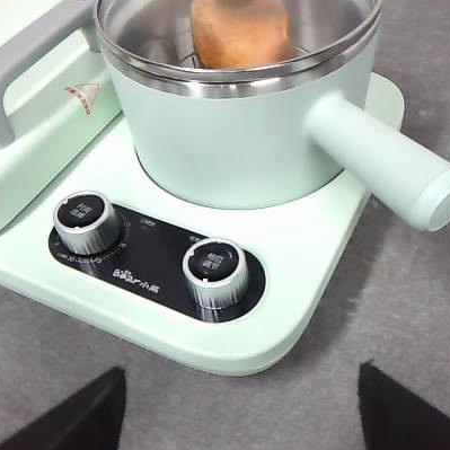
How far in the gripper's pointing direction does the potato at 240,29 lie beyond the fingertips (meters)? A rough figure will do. 0.20 meters more.
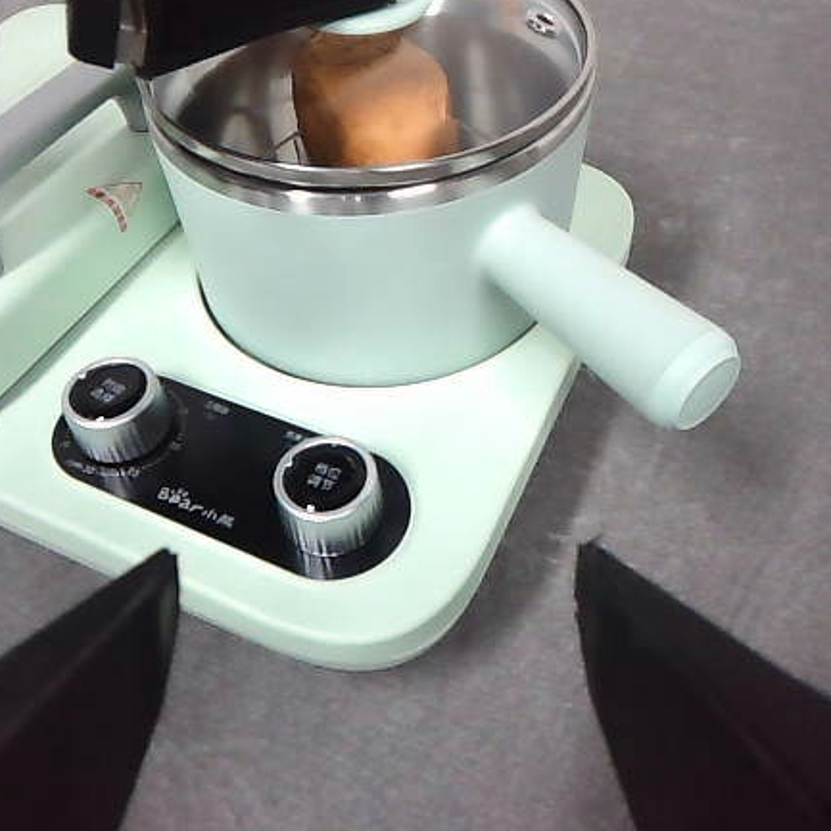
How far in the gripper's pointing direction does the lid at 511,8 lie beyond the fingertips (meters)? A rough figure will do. 0.25 meters more.
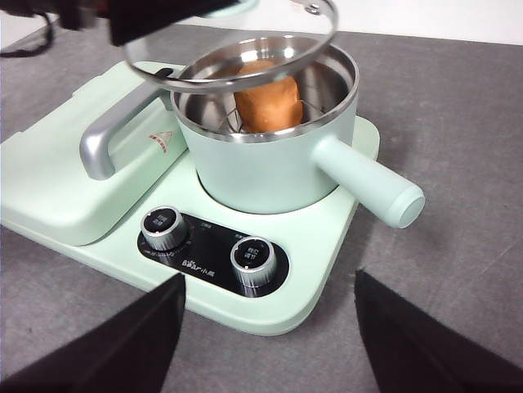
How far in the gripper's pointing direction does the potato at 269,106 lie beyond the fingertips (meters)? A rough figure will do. 0.20 meters more.
